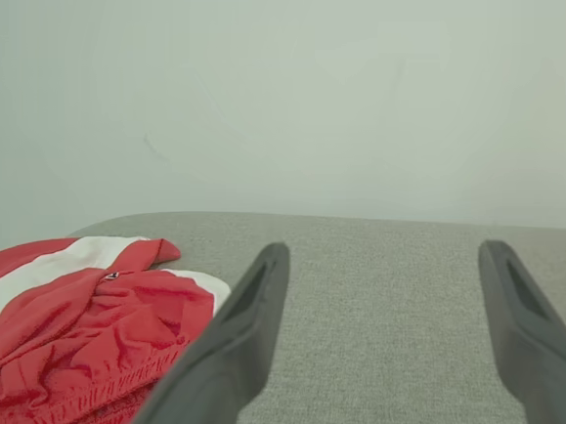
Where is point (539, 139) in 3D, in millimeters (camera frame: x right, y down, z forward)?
(324, -95, 558)

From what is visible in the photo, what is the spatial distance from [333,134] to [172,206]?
0.246 m

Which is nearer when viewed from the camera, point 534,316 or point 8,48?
point 534,316

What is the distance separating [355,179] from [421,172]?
0.289 ft

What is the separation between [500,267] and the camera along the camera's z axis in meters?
0.091

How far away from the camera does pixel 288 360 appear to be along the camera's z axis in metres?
0.282

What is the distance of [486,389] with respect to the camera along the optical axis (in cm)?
24.2

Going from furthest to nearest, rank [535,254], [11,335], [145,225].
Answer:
1. [145,225]
2. [535,254]
3. [11,335]

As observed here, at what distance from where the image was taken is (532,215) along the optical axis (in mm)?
592

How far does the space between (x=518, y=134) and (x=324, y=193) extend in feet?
0.867

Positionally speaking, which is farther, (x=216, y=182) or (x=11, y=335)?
(x=216, y=182)

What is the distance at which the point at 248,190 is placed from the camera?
2.163ft

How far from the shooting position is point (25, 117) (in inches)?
26.95

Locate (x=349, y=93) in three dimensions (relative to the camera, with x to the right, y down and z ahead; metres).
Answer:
(0.083, -0.147, 0.590)

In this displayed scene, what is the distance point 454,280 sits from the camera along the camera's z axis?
13.56 inches

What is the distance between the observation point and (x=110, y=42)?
2.062 ft

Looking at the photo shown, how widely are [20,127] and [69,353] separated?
49.7 cm

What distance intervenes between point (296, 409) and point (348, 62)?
442 mm

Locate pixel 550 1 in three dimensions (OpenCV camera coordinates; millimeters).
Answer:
(305, -245, 505)

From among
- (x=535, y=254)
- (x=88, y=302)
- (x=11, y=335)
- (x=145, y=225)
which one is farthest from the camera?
(x=145, y=225)

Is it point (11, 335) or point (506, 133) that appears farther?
point (506, 133)

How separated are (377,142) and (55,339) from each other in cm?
42.8

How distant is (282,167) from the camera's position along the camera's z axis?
2.098 feet
